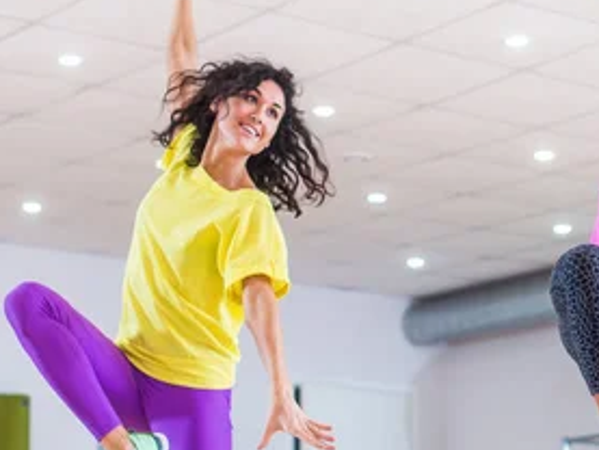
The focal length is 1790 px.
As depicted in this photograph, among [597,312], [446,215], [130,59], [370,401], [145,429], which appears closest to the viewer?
[597,312]

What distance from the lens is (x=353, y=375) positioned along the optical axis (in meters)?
12.1

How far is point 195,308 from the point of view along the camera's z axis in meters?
3.71

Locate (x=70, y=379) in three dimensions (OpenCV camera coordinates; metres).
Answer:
(-0.44, 0.30, 3.46)

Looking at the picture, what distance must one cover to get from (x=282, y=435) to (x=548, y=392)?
1.93 meters

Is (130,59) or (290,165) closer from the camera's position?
(290,165)

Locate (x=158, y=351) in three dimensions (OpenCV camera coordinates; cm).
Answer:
(-29, 26, 368)

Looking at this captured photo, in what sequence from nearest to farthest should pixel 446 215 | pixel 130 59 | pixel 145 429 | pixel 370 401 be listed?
1. pixel 145 429
2. pixel 130 59
3. pixel 446 215
4. pixel 370 401

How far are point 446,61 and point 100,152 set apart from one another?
211 cm

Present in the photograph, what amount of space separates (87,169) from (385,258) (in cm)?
269

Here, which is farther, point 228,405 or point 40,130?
point 40,130

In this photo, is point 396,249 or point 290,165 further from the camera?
point 396,249

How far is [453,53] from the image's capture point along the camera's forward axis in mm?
7350

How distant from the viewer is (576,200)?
980 cm

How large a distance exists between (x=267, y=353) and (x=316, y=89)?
4319 millimetres

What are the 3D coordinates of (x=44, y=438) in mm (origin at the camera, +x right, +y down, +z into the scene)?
(-1476, 1235, 10505)

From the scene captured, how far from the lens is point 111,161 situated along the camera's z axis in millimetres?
8965

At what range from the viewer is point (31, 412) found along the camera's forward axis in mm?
10477

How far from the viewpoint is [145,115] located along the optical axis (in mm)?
8242

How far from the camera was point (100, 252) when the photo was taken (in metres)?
11.1

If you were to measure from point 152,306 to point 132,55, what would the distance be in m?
3.79

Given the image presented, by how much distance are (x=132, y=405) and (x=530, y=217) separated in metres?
6.72

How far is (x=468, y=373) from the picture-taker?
12.5 metres
